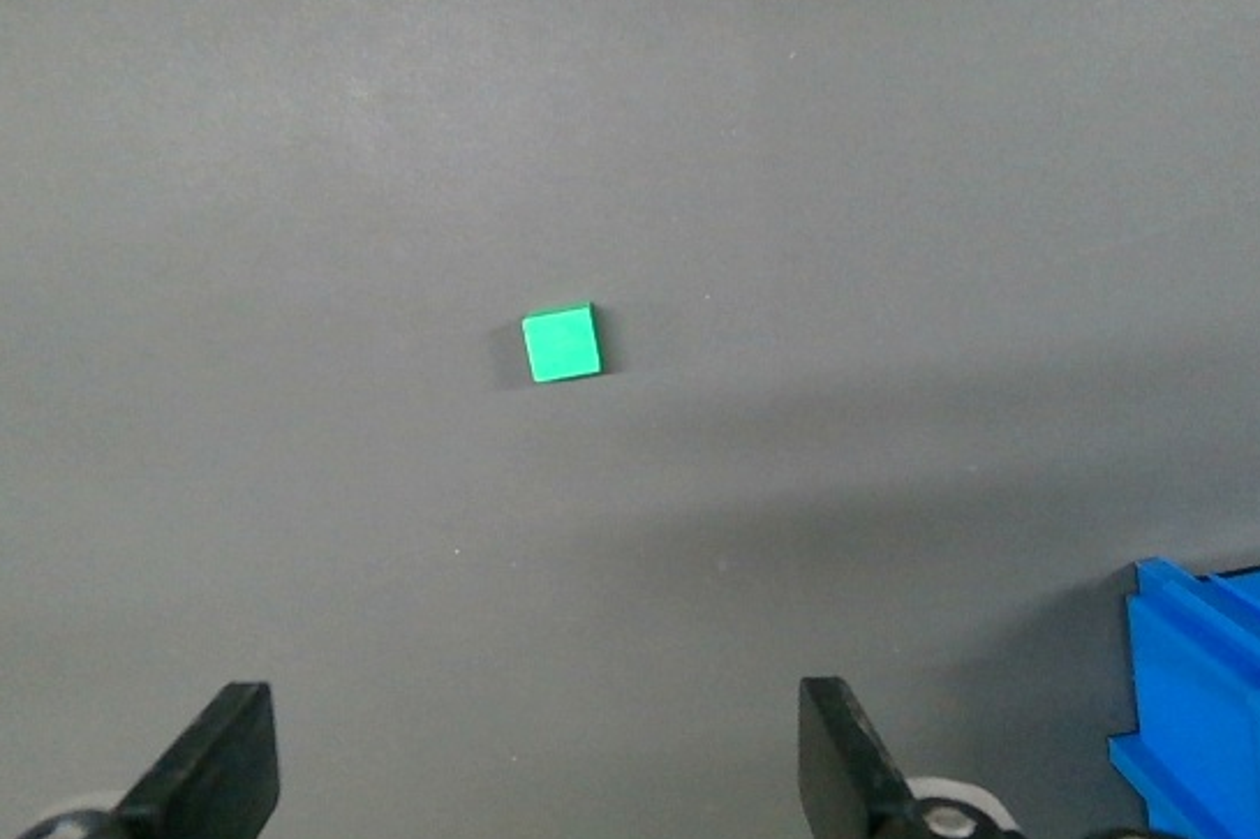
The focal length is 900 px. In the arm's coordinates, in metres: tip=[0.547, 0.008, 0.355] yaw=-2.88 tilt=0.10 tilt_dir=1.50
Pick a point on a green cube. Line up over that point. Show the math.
Green cube: at (560, 343)
Where the gripper would land: (598, 395)
Offset right in the image: about -0.019 m
Offset up in the image: about 0.034 m
Image right, in the arm's axes = (cos(yaw), sin(yaw)) = (cos(-2.88), sin(-2.88)) = (-0.966, -0.259)
Image up, in the arm's axes = (-sin(yaw), cos(yaw)) = (0.259, -0.966)
Move = offset right * image right + offset up * image up = -0.019 * (-0.966, -0.259) + 0.034 * (0.259, -0.966) = (0.027, -0.028) m
New position = tip + move = (0.547, 0.008) + (0.027, -0.028) = (0.574, -0.020) m
Length of the move = sqrt(0.027^2 + (-0.028)^2) = 0.039 m
Lined up to begin with (within 0.02 m)? 0.039 >= 0.02, so no
